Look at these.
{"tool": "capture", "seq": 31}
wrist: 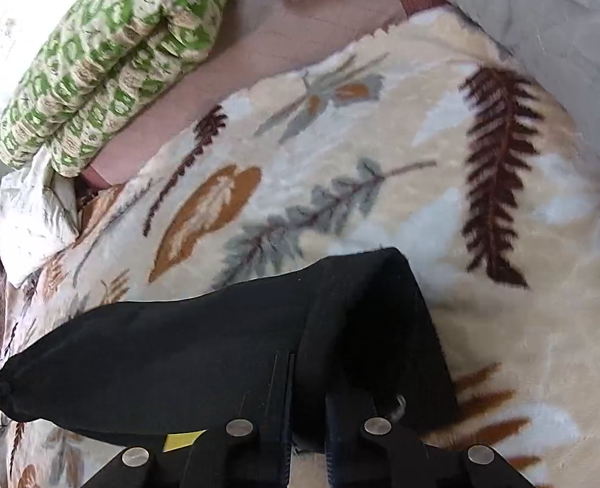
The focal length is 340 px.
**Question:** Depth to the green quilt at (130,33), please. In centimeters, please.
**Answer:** About 30.9 centimetres

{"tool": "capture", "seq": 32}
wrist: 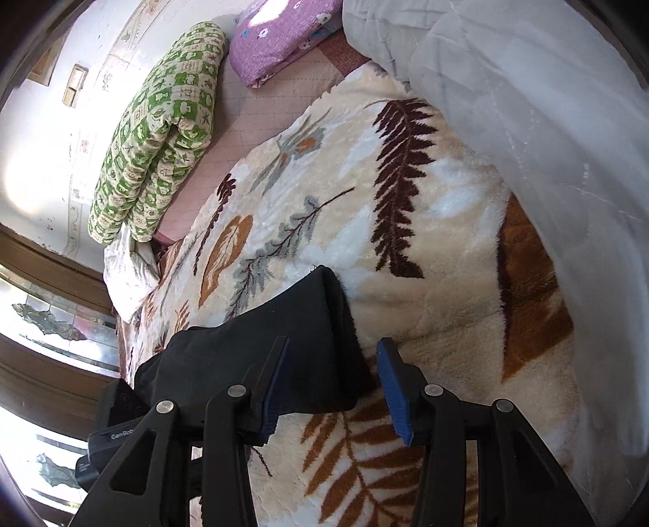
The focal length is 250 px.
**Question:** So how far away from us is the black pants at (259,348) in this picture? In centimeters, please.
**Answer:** About 20.8 centimetres

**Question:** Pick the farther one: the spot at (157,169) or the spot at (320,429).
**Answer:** The spot at (157,169)

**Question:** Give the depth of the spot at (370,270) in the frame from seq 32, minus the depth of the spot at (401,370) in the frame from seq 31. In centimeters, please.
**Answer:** 3.3 centimetres

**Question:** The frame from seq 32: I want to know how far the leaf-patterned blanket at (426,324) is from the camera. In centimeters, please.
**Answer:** About 14.0 centimetres

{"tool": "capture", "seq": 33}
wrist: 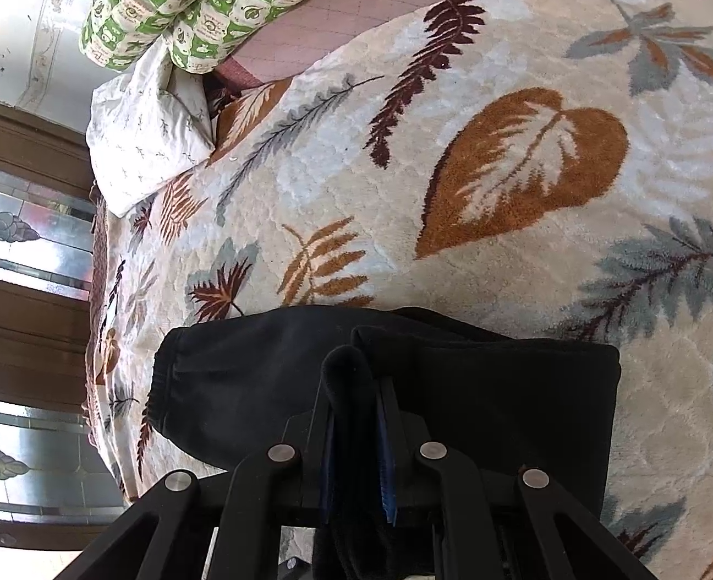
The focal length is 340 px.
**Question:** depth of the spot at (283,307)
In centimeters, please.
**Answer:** About 26.9 centimetres

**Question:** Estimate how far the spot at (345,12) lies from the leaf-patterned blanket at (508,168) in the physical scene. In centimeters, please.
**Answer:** About 28.6 centimetres

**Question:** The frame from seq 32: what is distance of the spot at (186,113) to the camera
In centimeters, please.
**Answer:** About 27.4 centimetres

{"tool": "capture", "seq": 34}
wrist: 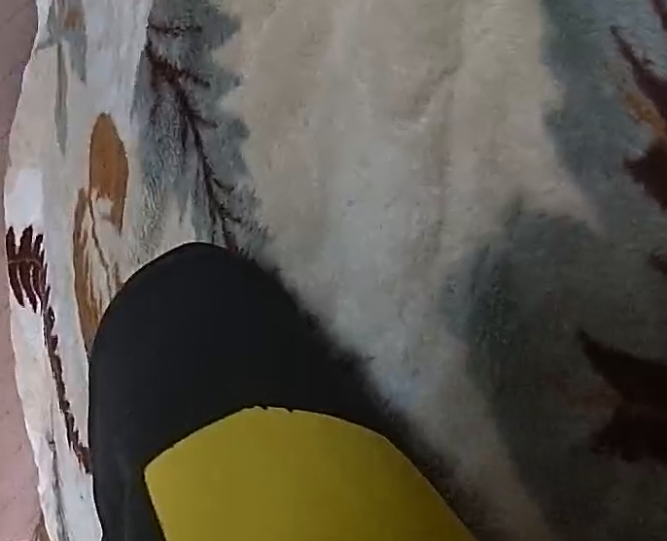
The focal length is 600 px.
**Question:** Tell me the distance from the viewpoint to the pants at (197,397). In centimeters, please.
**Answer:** About 10.8 centimetres

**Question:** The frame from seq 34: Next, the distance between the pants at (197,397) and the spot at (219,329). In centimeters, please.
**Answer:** About 1.8 centimetres

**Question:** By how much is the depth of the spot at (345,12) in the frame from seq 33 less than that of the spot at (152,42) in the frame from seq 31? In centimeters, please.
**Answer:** 6.2 centimetres

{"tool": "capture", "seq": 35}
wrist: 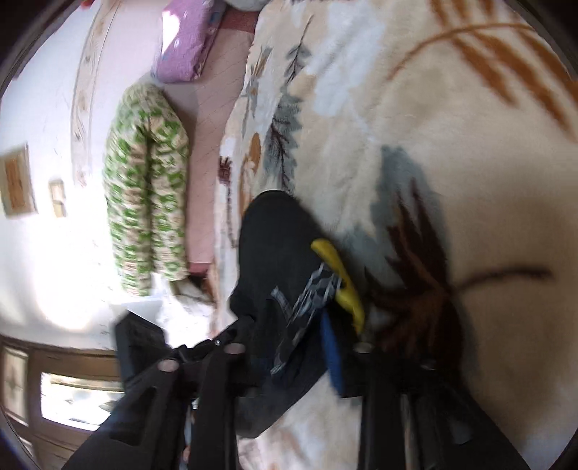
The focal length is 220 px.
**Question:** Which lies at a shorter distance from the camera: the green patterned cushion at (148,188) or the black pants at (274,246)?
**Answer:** The black pants

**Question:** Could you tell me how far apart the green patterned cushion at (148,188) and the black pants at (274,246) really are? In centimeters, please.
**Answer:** About 41.7 centimetres

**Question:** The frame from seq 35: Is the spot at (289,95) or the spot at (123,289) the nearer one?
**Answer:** The spot at (289,95)

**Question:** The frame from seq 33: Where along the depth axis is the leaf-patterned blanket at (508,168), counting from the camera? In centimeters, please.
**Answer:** About 19.8 centimetres

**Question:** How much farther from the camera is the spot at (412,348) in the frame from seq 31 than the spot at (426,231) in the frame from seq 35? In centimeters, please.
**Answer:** 7.2 centimetres

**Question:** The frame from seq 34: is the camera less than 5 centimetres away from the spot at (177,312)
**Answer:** No

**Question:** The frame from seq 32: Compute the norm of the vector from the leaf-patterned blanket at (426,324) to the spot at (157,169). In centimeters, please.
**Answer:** About 54.1 centimetres

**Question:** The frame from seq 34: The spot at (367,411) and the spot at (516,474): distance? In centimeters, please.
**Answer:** About 3.9 centimetres

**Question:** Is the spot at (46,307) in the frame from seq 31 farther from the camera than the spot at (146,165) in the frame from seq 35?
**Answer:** Yes

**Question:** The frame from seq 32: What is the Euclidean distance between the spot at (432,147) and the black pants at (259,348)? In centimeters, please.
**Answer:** About 22.8 centimetres

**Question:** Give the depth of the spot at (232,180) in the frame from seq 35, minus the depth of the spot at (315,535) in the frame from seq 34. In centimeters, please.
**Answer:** 30.9 centimetres

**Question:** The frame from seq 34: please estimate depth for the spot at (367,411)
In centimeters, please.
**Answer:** About 12.4 centimetres

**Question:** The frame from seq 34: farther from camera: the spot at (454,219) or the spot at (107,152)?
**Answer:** The spot at (107,152)

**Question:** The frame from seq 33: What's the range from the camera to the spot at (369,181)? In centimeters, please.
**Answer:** About 26.6 centimetres

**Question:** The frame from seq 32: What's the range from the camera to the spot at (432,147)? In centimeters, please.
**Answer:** About 17.7 centimetres

